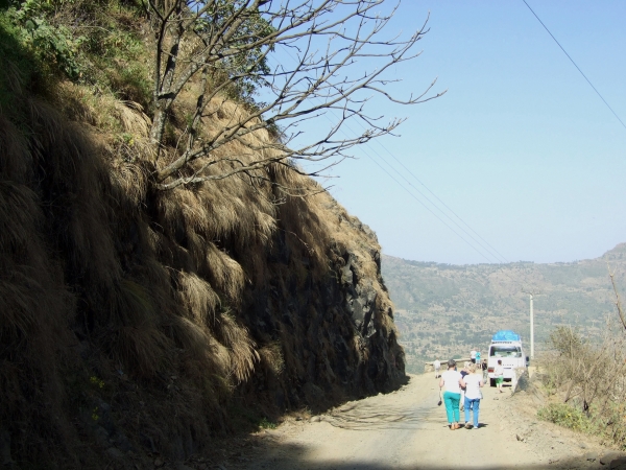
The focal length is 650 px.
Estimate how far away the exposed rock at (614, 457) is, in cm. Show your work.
Edge pixels: (600, 463), (624, 452)
Actual span ≈ 36.0 cm
Span in the image = √((624 − 600)² + (463 − 452)²) = 26 px
Depth = focal length × actual span ÷ span in the image = 650 × 36.0 ÷ 26 = 900.0 cm
